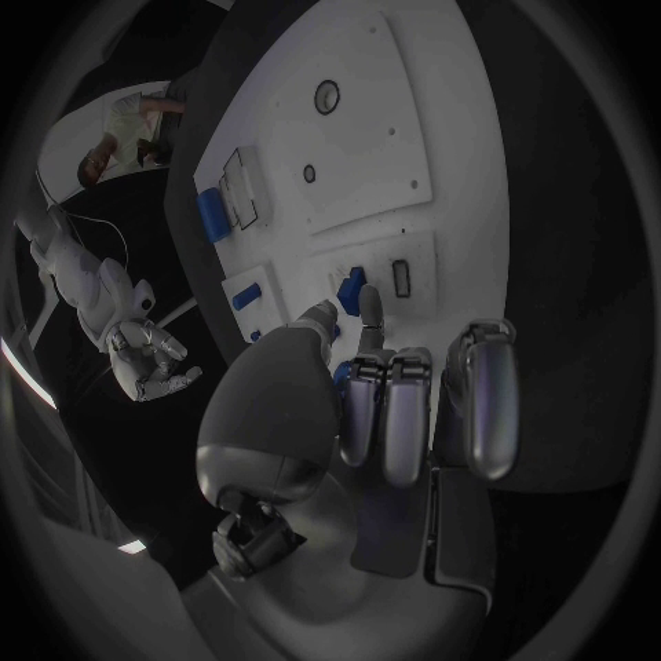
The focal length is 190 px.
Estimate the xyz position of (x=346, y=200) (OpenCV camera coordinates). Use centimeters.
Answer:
(1.0, -8.0, 12.9)

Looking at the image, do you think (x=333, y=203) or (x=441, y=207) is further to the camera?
(x=333, y=203)

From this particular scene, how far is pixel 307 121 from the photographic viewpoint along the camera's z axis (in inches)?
4.44

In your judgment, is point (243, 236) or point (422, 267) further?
point (243, 236)

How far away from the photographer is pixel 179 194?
329 millimetres

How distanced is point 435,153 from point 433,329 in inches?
4.24

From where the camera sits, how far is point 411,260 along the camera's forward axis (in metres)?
0.12

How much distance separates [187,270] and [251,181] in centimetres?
48.3

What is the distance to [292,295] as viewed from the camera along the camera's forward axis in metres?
0.23

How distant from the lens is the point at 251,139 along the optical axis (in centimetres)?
15.4

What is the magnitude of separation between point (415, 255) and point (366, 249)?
0.123 feet

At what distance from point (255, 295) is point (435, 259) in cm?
21.0

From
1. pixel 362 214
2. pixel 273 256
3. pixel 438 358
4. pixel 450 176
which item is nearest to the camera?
pixel 450 176

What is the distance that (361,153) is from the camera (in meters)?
0.11

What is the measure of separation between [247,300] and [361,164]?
18.3 centimetres

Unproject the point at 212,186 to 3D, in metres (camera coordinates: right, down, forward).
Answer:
(-0.184, -0.177, 0.219)

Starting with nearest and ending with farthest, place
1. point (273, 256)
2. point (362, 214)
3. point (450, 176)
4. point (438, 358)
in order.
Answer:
1. point (450, 176)
2. point (362, 214)
3. point (438, 358)
4. point (273, 256)

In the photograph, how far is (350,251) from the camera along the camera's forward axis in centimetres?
14.7

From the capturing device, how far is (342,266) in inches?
6.22

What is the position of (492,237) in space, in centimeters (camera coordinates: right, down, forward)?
(10.4, -4.9, 9.0)

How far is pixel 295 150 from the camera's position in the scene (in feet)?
0.43

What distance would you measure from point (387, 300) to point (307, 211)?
9.3cm

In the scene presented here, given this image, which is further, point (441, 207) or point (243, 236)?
point (243, 236)
